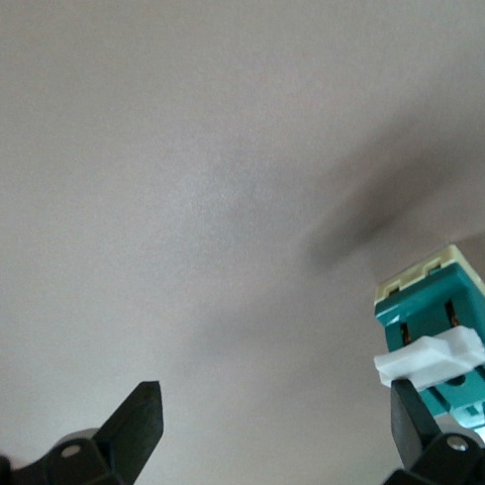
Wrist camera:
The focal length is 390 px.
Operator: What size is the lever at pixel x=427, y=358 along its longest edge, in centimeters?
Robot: I'd put the lever at pixel x=427, y=358 at 4.2 centimeters.
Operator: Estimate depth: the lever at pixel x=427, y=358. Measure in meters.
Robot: Approximately 0.147 meters.
